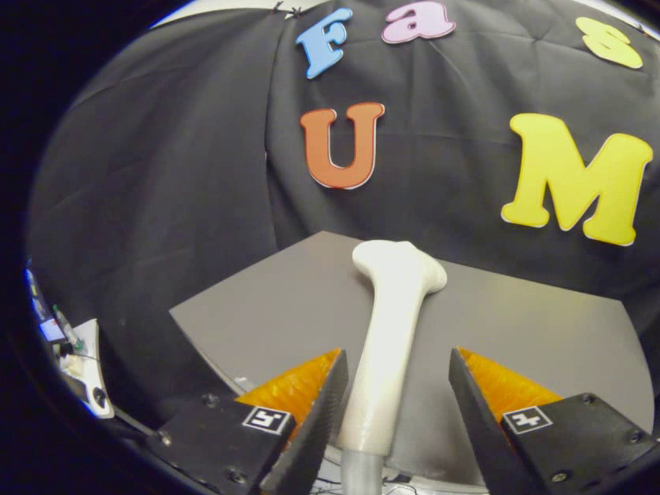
Does the surface at [290, 387] lie farther from the camera than the steamer at [389, 343]?
No
Does the surface at [385, 305] lie farther from the camera than the surface at [473, 282]?
No
Does the surface at [421, 362] lie farther from the camera than the surface at [475, 323]?
No
Does the surface at [445, 97] lie farther from the camera than the grey table at [539, 327]?
Yes
Depth reading at the surface at [285, 366] (inches)?
Around 7.1 inches
Compute the norm of the vector from the steamer at [389, 343] to the surface at [445, 97]. (in inches)
Around 24.6 inches
Find the distance between the surface at [421, 362] and the grey table at [539, 327]. (in inches)
Around 5.4 inches
